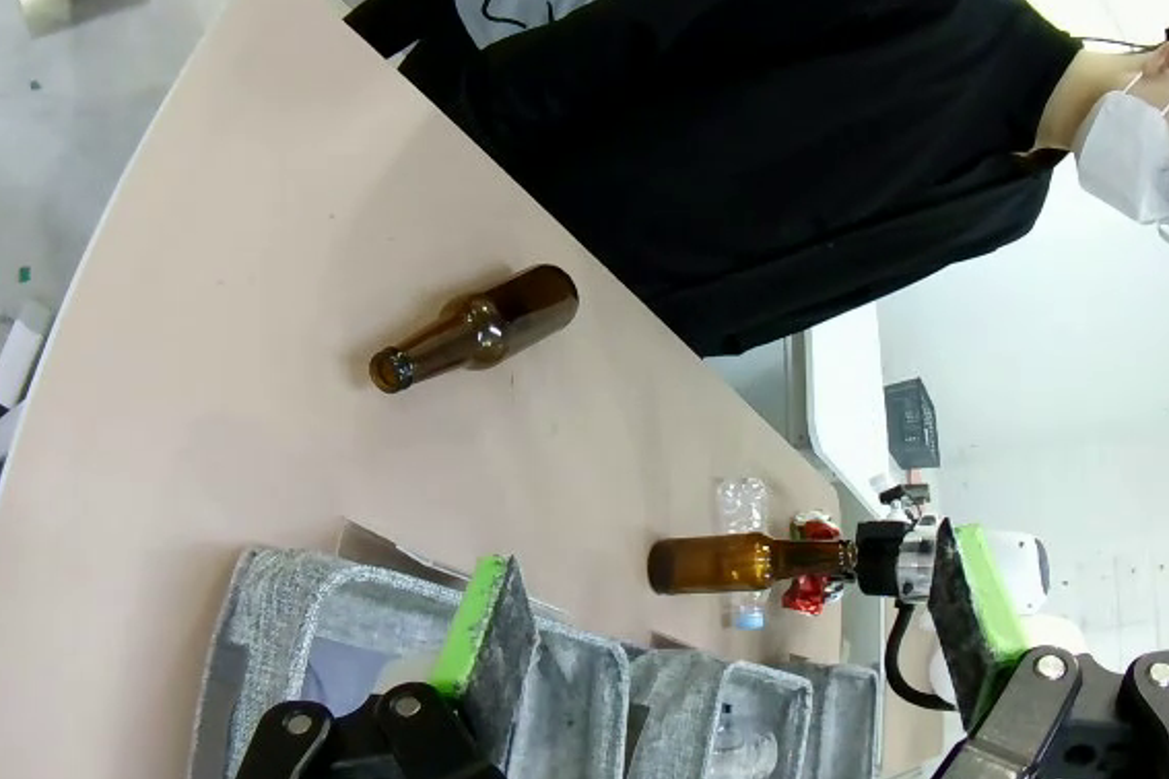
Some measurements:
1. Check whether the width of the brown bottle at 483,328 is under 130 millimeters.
yes
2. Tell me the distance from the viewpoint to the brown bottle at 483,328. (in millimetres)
486 millimeters
